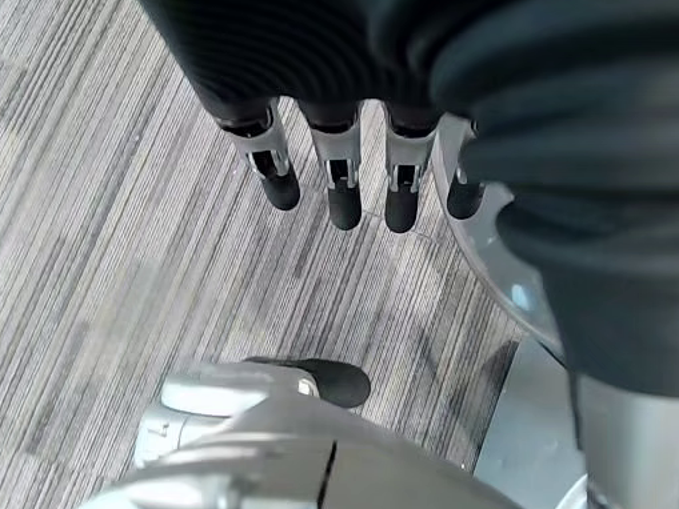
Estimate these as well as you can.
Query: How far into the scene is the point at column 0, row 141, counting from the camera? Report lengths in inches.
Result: 22.0 in from the camera.
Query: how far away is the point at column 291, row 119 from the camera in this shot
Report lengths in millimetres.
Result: Depth: 591 mm.
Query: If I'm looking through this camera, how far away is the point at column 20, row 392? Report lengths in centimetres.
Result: That's 50.7 cm.
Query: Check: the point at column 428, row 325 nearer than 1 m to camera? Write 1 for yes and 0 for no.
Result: 1
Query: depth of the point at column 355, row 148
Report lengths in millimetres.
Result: Its depth is about 148 mm.
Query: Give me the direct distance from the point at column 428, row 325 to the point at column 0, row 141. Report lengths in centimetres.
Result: Roughly 57.7 cm in a straight line.
